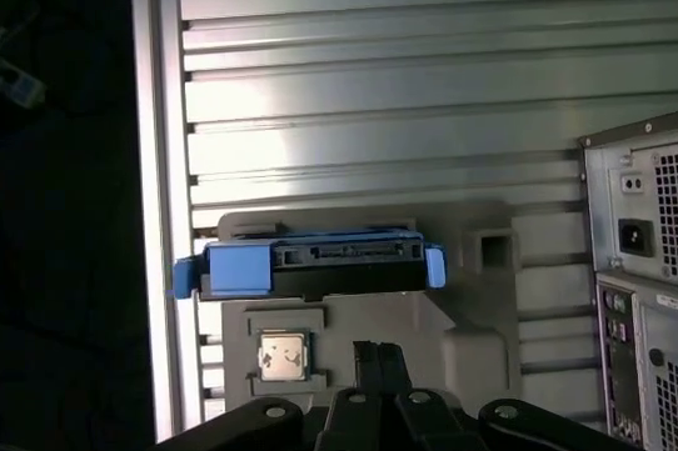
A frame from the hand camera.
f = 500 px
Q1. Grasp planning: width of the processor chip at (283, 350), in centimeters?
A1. Best guess: 3.4 centimeters.

